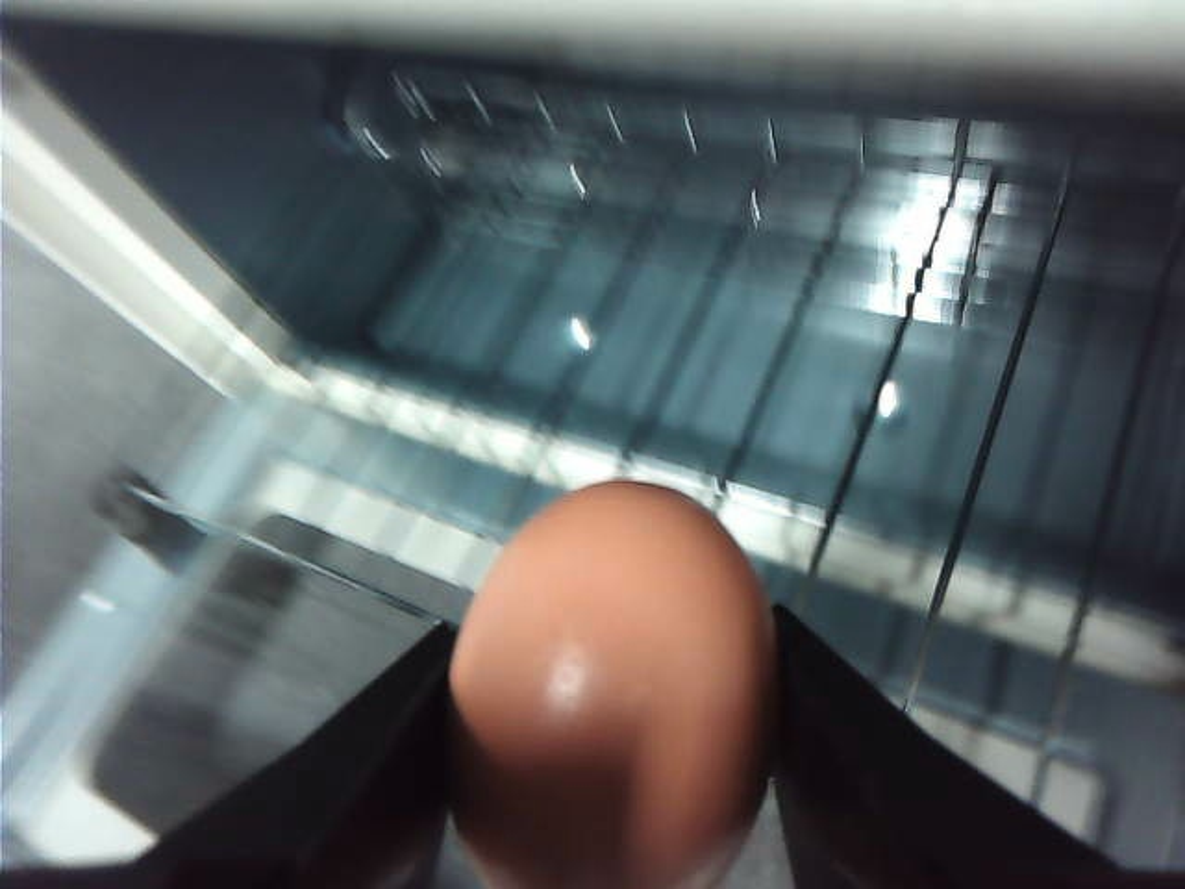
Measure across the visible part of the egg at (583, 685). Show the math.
Physical span: about 3.8 cm
Endpoints: (450, 685), (773, 685)
Apparent span = 773 - 450 = 323 px
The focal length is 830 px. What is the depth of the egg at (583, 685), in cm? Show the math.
Depth = focal length * physical span / apparent span = 830 * 3.8 / 323 = 9.8 cm
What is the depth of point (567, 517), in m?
0.11
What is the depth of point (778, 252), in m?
0.26
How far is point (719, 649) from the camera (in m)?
0.10
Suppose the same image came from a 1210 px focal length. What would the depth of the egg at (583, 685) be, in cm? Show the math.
Depth = focal length * physical span / apparent span = 1210 * 3.8 / 323 = 14.2 cm
